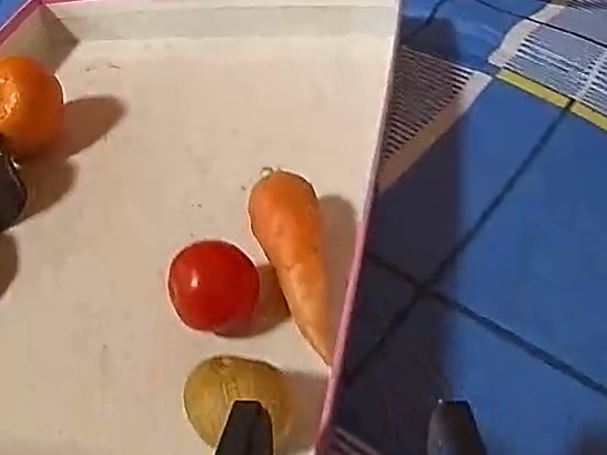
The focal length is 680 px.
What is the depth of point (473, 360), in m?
0.19
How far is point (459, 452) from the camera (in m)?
0.09
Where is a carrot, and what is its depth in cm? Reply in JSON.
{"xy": [281, 202], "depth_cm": 20.2}
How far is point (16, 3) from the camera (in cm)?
37.3
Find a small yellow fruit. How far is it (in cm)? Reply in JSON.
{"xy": [219, 383], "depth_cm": 15.8}
